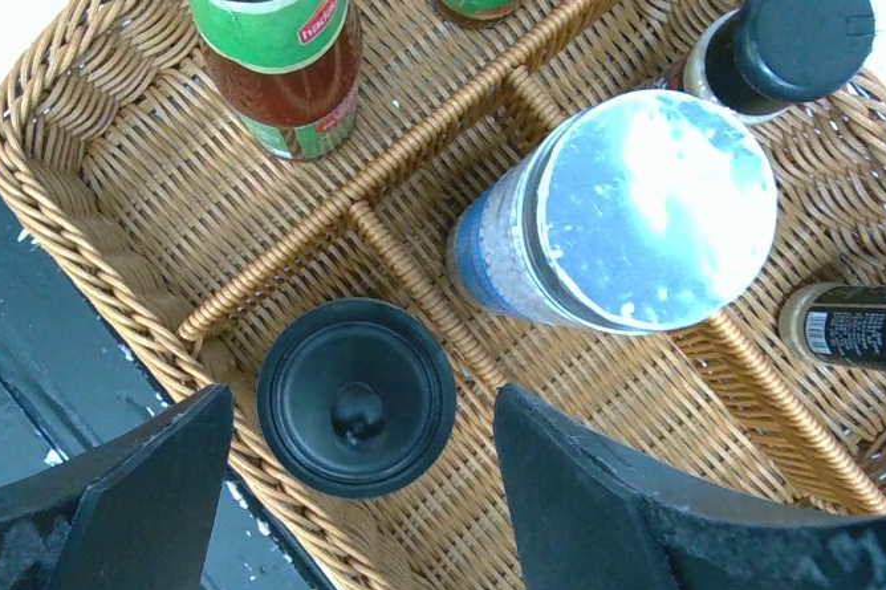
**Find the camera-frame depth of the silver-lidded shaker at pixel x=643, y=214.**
13.1 cm.

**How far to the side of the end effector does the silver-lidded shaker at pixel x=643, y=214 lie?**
Right: 6.5 cm.

